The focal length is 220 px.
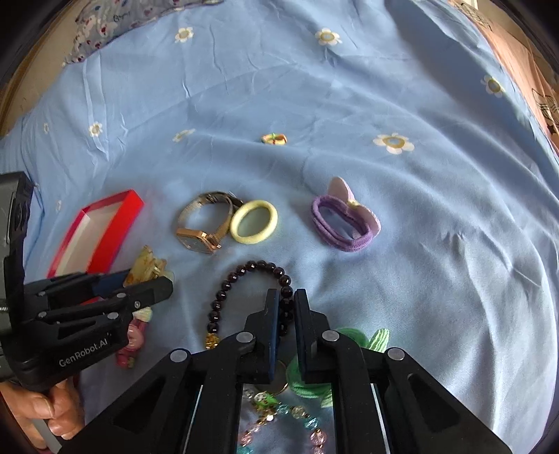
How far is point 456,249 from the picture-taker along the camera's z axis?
0.362 ft

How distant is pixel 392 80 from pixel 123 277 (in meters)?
0.457

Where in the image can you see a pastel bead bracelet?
[279, 419]

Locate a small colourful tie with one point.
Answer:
(274,139)

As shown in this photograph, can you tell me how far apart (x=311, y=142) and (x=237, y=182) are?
0.311ft

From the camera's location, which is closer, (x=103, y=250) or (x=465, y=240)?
(x=465, y=240)

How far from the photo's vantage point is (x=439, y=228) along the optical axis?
0.121m

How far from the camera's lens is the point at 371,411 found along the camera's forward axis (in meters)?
0.041

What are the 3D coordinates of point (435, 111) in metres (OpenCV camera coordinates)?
(0.246, -0.208, 0.236)

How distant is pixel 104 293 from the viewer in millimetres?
124

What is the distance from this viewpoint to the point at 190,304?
14.1cm

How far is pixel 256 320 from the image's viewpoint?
9.3 centimetres

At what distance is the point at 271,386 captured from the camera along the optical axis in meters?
0.097

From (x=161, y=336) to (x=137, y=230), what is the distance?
0.141 m

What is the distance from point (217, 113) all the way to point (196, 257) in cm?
28.4

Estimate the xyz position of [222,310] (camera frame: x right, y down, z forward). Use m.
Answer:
(-0.041, 0.047, 0.133)

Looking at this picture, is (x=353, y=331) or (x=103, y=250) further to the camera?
(x=103, y=250)

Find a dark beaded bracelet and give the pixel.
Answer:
(244, 279)

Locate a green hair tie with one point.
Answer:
[310,389]

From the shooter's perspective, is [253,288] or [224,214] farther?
[224,214]

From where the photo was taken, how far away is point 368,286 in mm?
119
